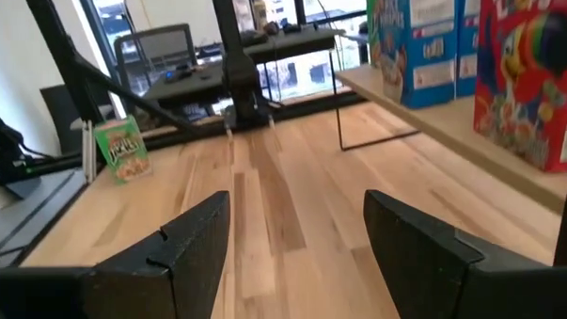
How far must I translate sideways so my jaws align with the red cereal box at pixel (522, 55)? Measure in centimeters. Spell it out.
right by thirteen centimetres
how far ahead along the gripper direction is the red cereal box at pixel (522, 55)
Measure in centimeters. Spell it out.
eight centimetres
